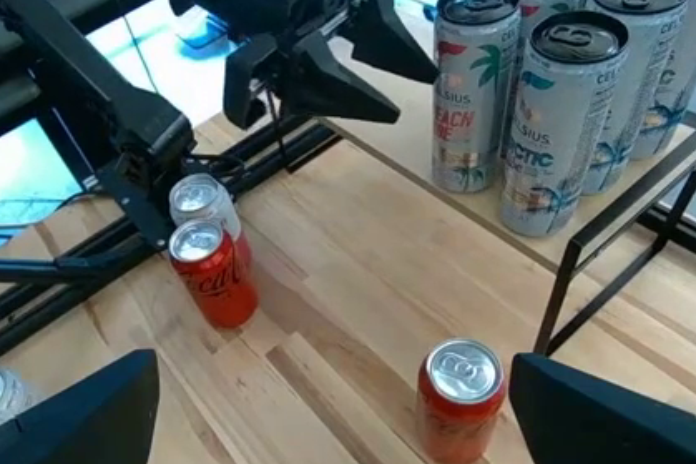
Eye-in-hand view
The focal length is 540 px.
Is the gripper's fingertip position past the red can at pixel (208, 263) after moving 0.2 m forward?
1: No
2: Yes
1: No
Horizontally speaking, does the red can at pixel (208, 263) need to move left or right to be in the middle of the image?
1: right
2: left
1: right
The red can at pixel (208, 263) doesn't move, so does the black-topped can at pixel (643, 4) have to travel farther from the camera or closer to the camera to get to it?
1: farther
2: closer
1: farther
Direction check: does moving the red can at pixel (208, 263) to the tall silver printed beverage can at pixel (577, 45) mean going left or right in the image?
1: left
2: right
2: right
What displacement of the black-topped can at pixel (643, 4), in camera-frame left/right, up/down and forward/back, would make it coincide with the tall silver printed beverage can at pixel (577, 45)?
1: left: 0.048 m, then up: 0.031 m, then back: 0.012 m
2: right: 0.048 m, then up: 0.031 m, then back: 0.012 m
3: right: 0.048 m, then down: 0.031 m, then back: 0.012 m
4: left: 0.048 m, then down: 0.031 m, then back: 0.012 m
4: left: 0.048 m, then down: 0.031 m, then back: 0.012 m
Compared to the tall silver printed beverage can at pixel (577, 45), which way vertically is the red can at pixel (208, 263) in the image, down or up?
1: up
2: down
2: down
